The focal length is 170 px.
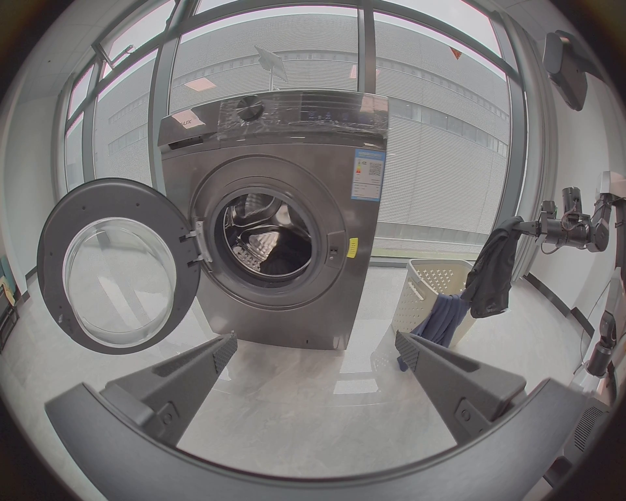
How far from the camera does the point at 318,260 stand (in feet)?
1.474

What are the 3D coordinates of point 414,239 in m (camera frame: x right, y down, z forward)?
(0.829, -0.081, 1.264)

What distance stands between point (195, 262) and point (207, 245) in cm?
6.3

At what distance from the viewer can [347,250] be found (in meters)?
0.427

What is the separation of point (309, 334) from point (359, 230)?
0.426m

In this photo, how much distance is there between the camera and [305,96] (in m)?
0.277

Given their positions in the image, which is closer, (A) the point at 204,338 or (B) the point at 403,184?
(A) the point at 204,338

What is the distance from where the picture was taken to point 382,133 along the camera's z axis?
29.3 centimetres

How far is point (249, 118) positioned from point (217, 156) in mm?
120

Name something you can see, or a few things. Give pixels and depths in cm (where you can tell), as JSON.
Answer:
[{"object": "laundry basket", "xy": [427, 287], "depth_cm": 49.2}, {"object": "dark grey garment", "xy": [492, 274]}, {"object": "blue garment", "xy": [446, 316], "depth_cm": 42.7}]

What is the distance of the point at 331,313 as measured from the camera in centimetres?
52.9

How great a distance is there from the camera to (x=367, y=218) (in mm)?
386

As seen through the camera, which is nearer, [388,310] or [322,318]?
[322,318]

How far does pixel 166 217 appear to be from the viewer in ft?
1.085

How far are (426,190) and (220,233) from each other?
1347 millimetres

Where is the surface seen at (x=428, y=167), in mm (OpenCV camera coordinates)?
(834, -599, 1007)

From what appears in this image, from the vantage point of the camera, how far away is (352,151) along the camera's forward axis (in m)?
0.322
